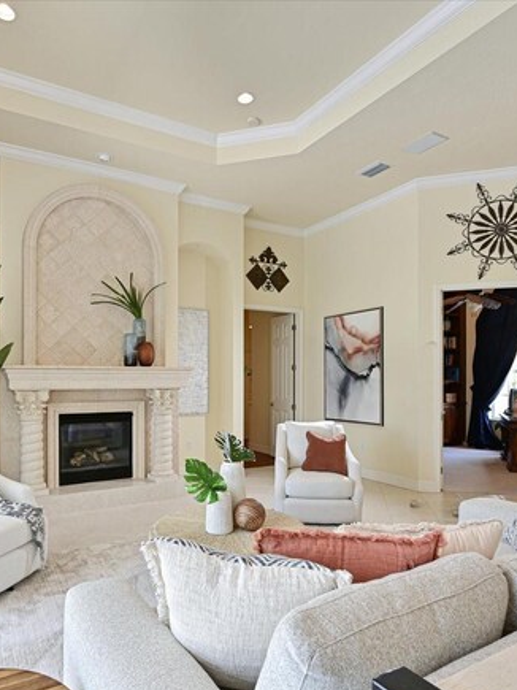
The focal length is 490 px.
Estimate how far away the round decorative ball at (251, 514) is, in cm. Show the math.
Opposite edges: (249, 497), (250, 532)
True span ≈ 19.3 cm
Span in pixels = √((250 − 249)² + (532 − 497)²) = 35 px
Distance = focal length × true span / span in pixels = 490 × 19.3 / 35 = 270.2 cm
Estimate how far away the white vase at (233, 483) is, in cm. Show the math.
Opposite edges: (231, 462), (235, 505)
True span ≈ 25.2 cm
Span in pixels = √((235 − 231)² + (505 − 462)²) = 43 px
Distance = focal length × true span / span in pixels = 490 × 25.2 / 43 = 287.2 cm
